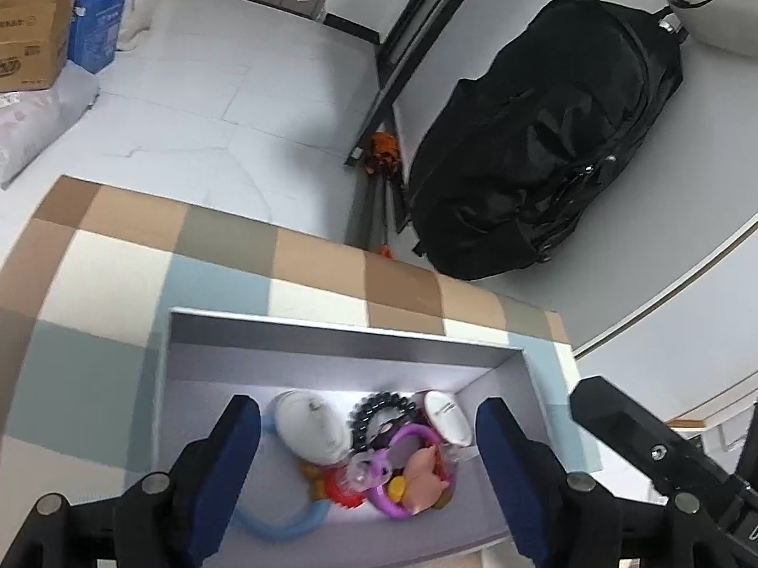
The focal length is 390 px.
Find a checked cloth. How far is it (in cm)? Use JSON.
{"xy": [112, 320], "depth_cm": 17.0}
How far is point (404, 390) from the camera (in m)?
0.22
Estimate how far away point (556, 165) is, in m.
0.38
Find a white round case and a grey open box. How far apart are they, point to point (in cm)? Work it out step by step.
White round case: pixel (313, 425), depth: about 18.5 cm
Grey open box: pixel (341, 348), depth: about 17.0 cm
Difference across the image: about 4.2 cm
Depth difference = 18.5 - 17.0 = 1.5 cm
Straight-line distance = sqrt(difference across the image^2 + depth difference^2) = sqrt(4.2^2 + 1.5^2) = 4.5 cm
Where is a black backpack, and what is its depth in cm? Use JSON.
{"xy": [546, 141], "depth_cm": 36.9}
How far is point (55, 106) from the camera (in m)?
0.59
